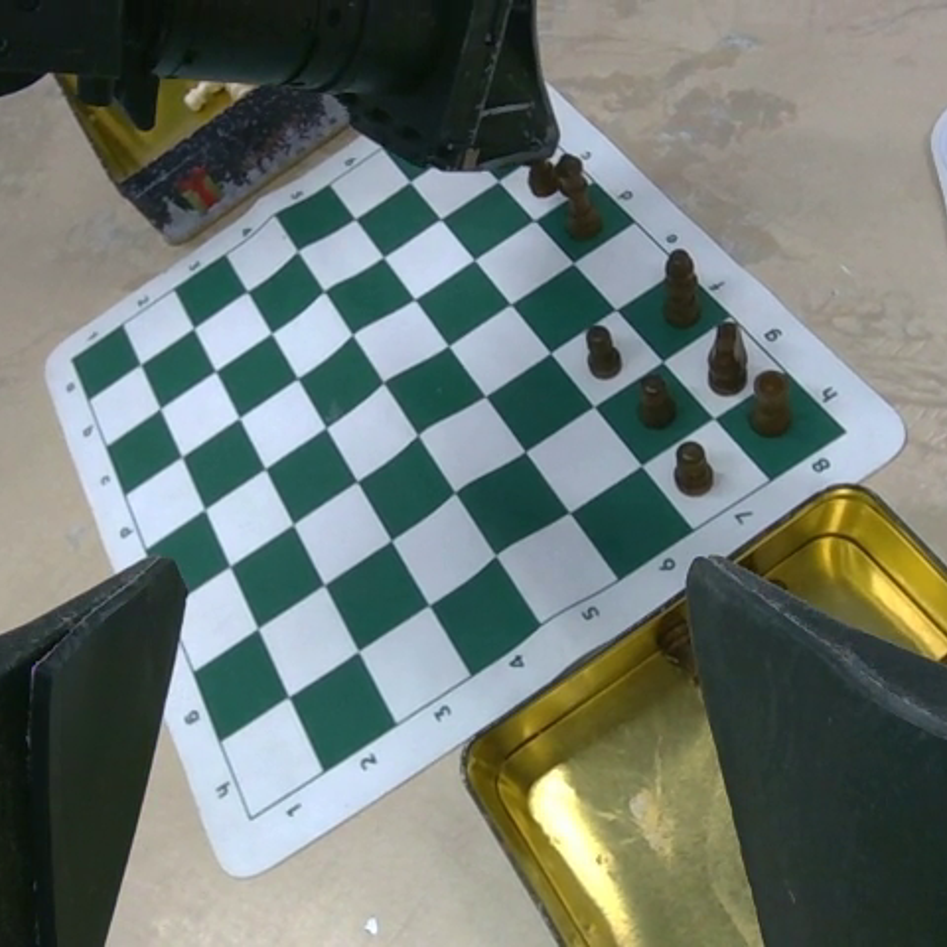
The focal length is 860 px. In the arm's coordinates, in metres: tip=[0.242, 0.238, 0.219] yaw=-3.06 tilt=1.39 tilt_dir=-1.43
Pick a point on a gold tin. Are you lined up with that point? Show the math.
Gold tin: pixel (590, 770)
Spot straight below the gripper: (614, 766)
Gap right in the image ≈ -0.008 m
Gap up in the image ≈ -0.001 m
Image right, in the arm's axes = (cos(yaw), sin(yaw)) = (cos(-3.06), sin(-3.06)) = (-0.997, -0.082)
Image up, in the arm's axes = (-sin(yaw), cos(yaw)) = (0.082, -0.997)
Move = gap right * image right + gap up * image up = -0.008 * (-0.997, -0.082) + (-0.001) * (0.082, -0.997) = (0.008, 0.002) m
New position = tip + move = (0.242, 0.238) + (0.008, 0.002) = (0.250, 0.240) m
Length of the move = sqrt(0.008^2 + 0.002^2) = 0.008 m
Lined up (within 0.02 m)? 0.008 < 0.02, so yes
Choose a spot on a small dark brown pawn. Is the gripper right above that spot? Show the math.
Small dark brown pawn: pixel (725, 364)
Spot straight below the gripper: (614, 766)
Gap right in the image ≈ 0.064 m
Gap up in the image ≈ 0.151 m
Image right, in the arm's axes = (cos(yaw), sin(yaw)) = (cos(-3.06), sin(-3.06)) = (-0.997, -0.082)
Image up, in the arm's axes = (-sin(yaw), cos(yaw)) = (0.082, -0.997)
Move = gap right * image right + gap up * image up = 0.064 * (-0.997, -0.082) + 0.151 * (0.082, -0.997) = (-0.051, -0.156) m
New position = tip + move = (0.242, 0.238) + (-0.051, -0.156) = (0.191, 0.082) m
Length of the move = sqrt((-0.051)^2 + (-0.156)^2) = 0.164 m
Lined up (within 0.02 m)? 0.164 >= 0.02, so no
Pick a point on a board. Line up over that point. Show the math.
Board: pixel (354, 438)
Spot straight below the gripper: (614, 766)
Gap right in the image ≈ -0.110 m
Gap up in the image ≈ 0.161 m
Image right, in the arm's axes = (cos(yaw), sin(yaw)) = (cos(-3.06), sin(-3.06)) = (-0.997, -0.082)
Image up, in the arm's axes = (-sin(yaw), cos(yaw)) = (0.082, -0.997)
Move = gap right * image right + gap up * image up = -0.110 * (-0.997, -0.082) + 0.161 * (0.082, -0.997) = (0.123, -0.151) m
New position = tip + move = (0.242, 0.238) + (0.123, -0.151) = (0.365, 0.087) m
Length of the move = sqrt(0.123^2 + (-0.151)^2) = 0.195 m
Already lined up (within 0.02 m)? 0.195 >= 0.02, so no
